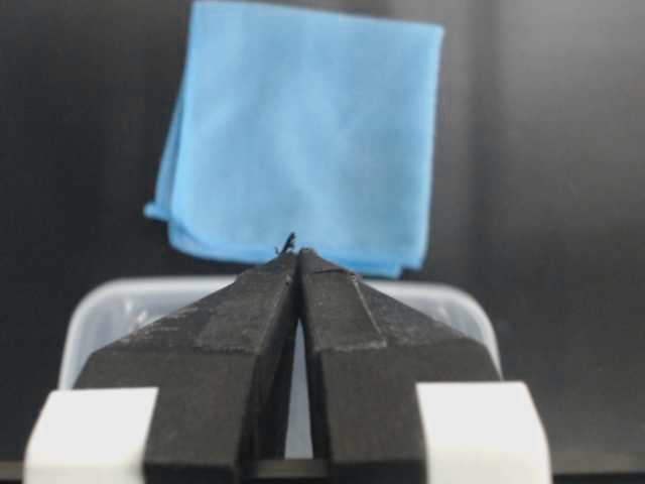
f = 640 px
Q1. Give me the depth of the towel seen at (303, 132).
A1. 35.9 cm

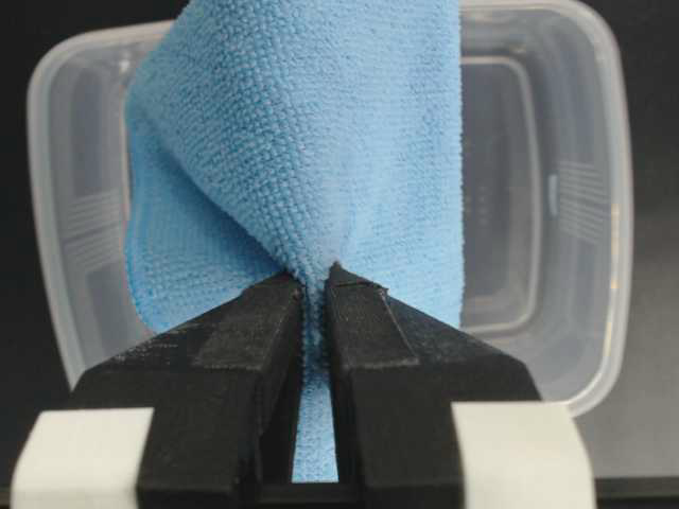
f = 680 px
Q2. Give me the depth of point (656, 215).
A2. 29.3 cm

